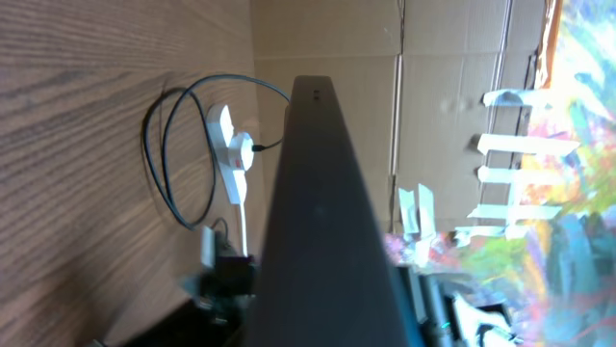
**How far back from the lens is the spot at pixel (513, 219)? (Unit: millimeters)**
1122 mm

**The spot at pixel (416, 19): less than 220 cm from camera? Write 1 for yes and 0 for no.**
1

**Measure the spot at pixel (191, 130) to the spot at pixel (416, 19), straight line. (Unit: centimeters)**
78.3 cm

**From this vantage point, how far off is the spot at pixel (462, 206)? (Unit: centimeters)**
110.4 cm

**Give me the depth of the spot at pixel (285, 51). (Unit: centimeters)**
94.0 cm

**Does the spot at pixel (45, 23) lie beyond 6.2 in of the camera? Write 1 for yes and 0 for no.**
1

